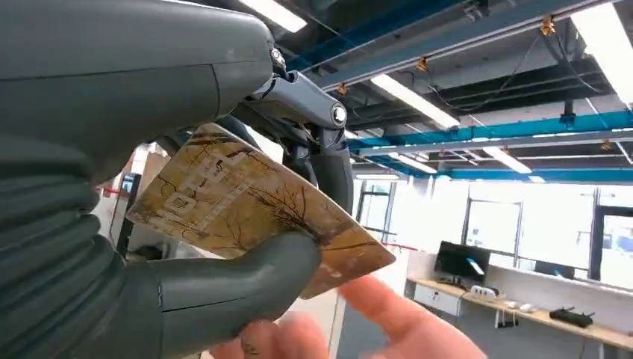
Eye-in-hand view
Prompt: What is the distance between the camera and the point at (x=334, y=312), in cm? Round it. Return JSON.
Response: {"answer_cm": 46}

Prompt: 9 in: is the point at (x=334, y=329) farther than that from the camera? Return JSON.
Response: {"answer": true}

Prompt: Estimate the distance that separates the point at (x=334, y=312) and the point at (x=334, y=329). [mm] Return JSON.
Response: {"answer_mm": 25}

